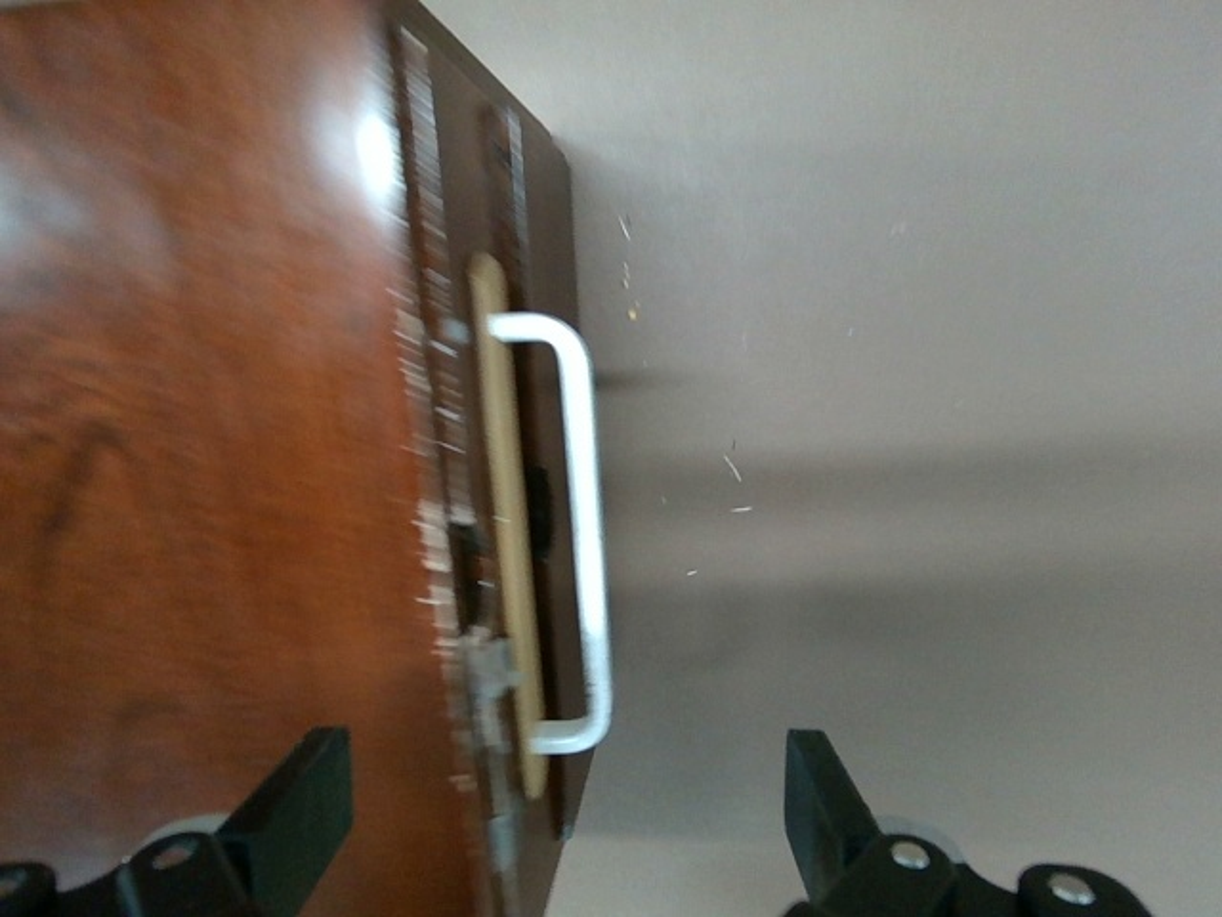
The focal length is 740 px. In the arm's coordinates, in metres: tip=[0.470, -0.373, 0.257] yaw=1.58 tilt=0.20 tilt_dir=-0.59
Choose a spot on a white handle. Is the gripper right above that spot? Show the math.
White handle: pixel (558, 736)
Where the gripper would land: (652, 458)
Offset right in the image: about -0.024 m
Offset up in the image: about -0.065 m
Image right, in the arm's axes = (cos(yaw), sin(yaw)) = (cos(1.58), sin(1.58)) = (-0.009, 1.000)
Image up, in the arm's axes = (-sin(yaw), cos(yaw)) = (-1.000, -0.009)
Move = offset right * image right + offset up * image up = -0.024 * (-0.009, 1.000) + (-0.065) * (-1.000, -0.009) = (0.065, -0.023) m
Target = tip + move = (0.470, -0.373) + (0.065, -0.023) = (0.535, -0.396) m
Distance to move = sqrt(0.065^2 + (-0.023)^2) = 0.069 m
Lined up (within 0.02 m)? 0.069 >= 0.02, so no
